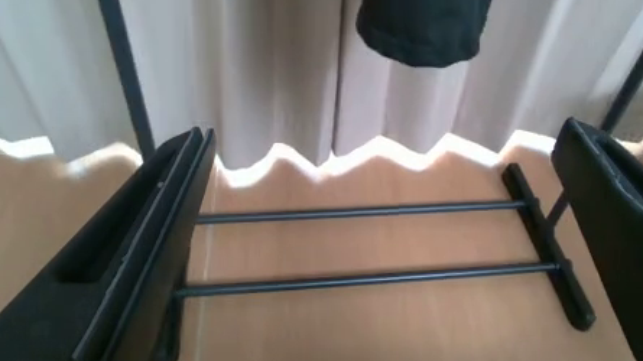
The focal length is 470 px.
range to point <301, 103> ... 101.5 cm
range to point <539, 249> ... 98.3 cm
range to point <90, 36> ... 91.1 cm
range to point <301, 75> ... 96.4 cm
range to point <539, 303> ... 90.3 cm
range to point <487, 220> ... 104.4 cm
